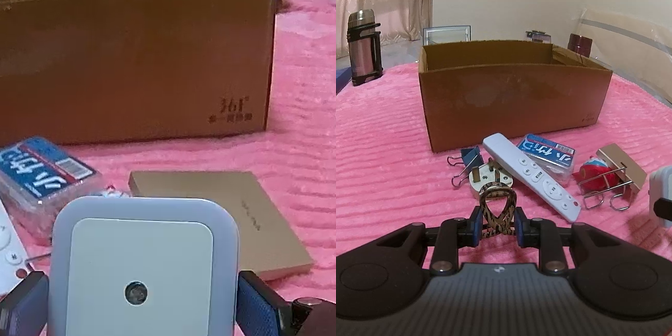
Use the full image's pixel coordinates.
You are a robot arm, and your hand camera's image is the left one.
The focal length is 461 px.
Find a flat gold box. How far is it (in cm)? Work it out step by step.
Position in the image: (250, 224)
Opposite edges: (175, 171), (311, 266)
Span in pixels = √((311 − 175)² + (266 − 171)²) = 166 px
Real span ≈ 10.1 cm
Distance = focal length × real span / span in pixels = 461 × 10.1 / 166 = 28.0 cm
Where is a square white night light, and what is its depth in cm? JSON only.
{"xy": [141, 289], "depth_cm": 13.1}
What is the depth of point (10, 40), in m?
0.325
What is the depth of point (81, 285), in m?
0.133
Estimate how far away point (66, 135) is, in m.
0.376
